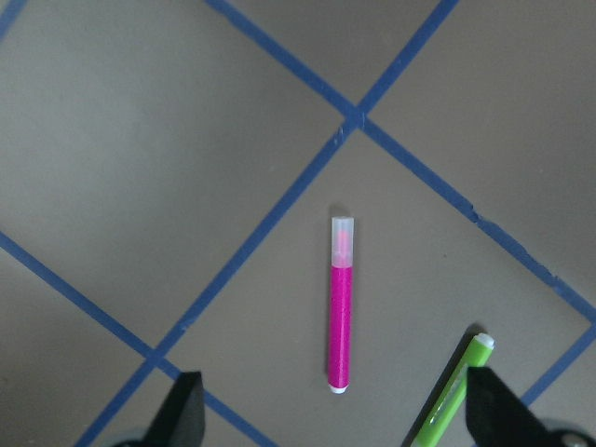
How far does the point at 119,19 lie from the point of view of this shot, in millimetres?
302 mm
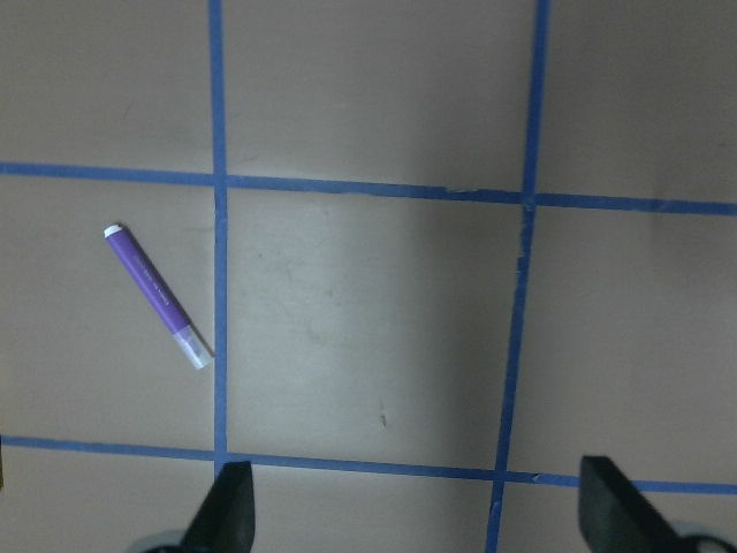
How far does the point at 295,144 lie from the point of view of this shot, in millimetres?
371 mm
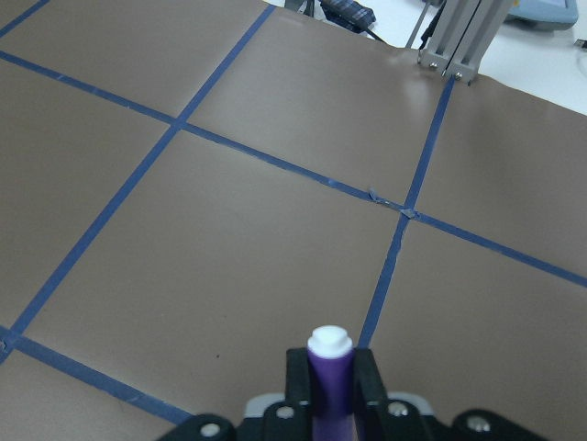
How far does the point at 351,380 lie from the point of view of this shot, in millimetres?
142 mm
